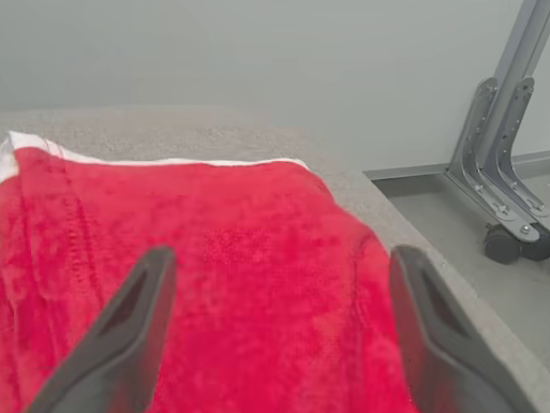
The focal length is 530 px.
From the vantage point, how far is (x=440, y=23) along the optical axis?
0.768 metres

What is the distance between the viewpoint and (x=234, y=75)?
701mm

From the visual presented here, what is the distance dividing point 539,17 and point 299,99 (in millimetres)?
392

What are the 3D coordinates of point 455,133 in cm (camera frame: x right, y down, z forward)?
(31.0, -12.6, 91.7)

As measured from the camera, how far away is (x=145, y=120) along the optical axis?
1.228 ft

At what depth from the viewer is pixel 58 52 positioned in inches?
23.74

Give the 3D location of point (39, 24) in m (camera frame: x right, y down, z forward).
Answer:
(-0.260, -0.200, 0.578)

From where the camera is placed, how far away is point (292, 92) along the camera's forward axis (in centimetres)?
74.9

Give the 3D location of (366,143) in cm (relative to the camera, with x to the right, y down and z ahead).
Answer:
(14.5, -10.2, 85.6)

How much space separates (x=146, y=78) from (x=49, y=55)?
0.114 m

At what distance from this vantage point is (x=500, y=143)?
0.925 meters

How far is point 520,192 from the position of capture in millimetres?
948

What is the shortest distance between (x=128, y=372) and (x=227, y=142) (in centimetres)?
28.6

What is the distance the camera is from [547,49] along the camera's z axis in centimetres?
85.4

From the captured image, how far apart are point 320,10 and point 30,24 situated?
13.75 inches

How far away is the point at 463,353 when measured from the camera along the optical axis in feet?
0.267

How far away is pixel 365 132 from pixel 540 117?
0.351 metres
